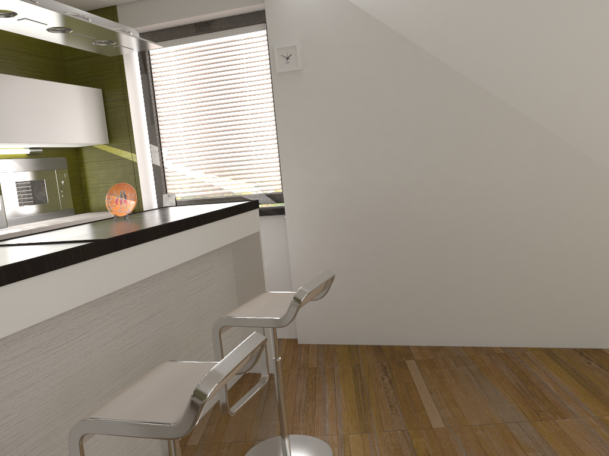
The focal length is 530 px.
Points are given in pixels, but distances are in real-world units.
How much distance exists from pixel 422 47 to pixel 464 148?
70 centimetres

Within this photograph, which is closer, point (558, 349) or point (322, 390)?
point (322, 390)

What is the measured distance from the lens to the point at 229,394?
10.4 ft

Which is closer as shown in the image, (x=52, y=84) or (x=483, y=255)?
(x=483, y=255)

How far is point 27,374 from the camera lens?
5.90 feet

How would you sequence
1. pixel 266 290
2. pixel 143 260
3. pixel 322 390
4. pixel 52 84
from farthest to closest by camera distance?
pixel 52 84 → pixel 266 290 → pixel 322 390 → pixel 143 260

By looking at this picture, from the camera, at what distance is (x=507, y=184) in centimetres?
335

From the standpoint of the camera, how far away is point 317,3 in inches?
139

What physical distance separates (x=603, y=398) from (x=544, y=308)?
2.53 ft

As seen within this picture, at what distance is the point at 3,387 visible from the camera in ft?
5.59

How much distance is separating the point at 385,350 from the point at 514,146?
159 cm

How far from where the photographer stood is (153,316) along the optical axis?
252cm

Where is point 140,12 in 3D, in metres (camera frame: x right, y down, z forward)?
(-1.25, -1.64, 4.02)

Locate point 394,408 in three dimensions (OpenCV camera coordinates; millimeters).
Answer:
(480, 961, 2808)

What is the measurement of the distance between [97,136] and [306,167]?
5.61 ft

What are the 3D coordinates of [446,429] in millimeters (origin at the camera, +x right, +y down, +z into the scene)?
(688, 975, 2546)

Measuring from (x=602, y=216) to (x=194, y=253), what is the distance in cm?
245

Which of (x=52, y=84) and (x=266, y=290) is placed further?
(x=52, y=84)

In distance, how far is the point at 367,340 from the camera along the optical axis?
3772mm

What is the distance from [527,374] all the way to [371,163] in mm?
1621

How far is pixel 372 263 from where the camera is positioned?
3.68 metres

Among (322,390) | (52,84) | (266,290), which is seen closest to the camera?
(322,390)

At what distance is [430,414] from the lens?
270 centimetres
